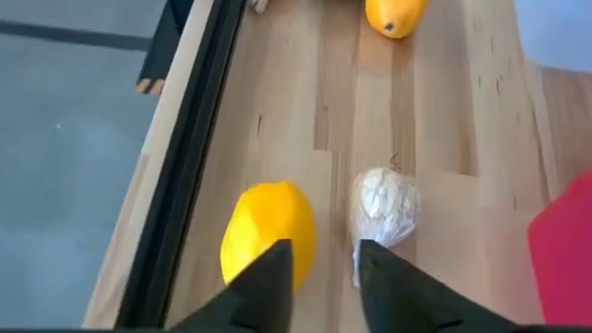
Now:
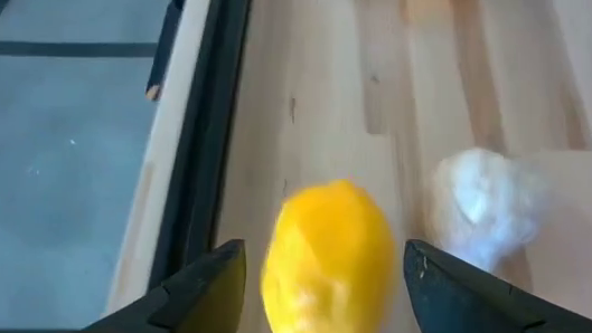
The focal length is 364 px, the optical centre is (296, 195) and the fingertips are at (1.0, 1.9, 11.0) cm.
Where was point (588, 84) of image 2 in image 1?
[482, 127]
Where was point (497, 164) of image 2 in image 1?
[390, 179]
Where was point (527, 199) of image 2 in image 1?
[408, 203]
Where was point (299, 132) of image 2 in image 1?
[262, 142]
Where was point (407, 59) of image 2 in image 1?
[353, 95]
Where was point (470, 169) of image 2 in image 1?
[373, 180]
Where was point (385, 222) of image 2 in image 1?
[311, 214]
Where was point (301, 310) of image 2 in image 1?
[245, 264]
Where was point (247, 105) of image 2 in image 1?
[225, 118]
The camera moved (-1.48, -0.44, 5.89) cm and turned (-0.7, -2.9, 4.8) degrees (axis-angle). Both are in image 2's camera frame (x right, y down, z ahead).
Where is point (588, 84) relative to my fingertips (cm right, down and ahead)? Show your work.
Same point in image 1: (482, 127)
Lens distortion: small
With the camera's turn undone = (482, 127) rotated by (0.7, 2.9, -4.8) degrees = (500, 104)
Shift in x = 500 - 588 = -88 px
Pixels from centre = 500 - 296 = 204 px
Depth = (focal length · move right - pixels from centre · move ahead) / shift = (364 · (-1.48) - 204 · 5.89) / (-88) = (-538.72 - 1201.56) / (-88) = -1740.28 / (-88) = 19.8 cm
Right of the camera ≈ 16.1 cm
Down from the camera ≈ -6.1 cm
From the fingertips = (right, down, depth) - fingertips = (16.1, -6.1, 19.8) - (1.0, 1.9, 11.0) = (15.1, -8.0, 8.8) cm
Between the fingers? no
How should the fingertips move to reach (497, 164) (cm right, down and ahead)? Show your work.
Same point in image 1: (390, 179)
Lens distortion: small
With the camera's turn undone = (390, 179) rotated by (0.7, 2.9, -4.8) degrees = (408, 166)
Shift in x = 408 - 497 = -89 px
Pixels from centre = 408 - 296 = 112 px
Depth = (focal length · move right - pixels from centre · move ahead) / shift = (364 · (-1.48) - 112 · 5.89) / (-89) = (-538.72 - 659.68) / (-89) = -1198.4 / (-89) = 13.5 cm
Right of the camera = (x - centre x) · depth / focal length = (497 - 296) · 13.5 / 364 = 7.5 cm
Down from the camera = (y - centre y) · depth / focal length = (164 - 195) · 13.5 / 364 = -1.1 cm
From the fingertips = (right, down, depth) - fingertips = (7.5, -1.1, 13.5) - (1.0, 1.9, 11.0) = (6.5, -3.0, 2.5) cm
Between the fingers? no
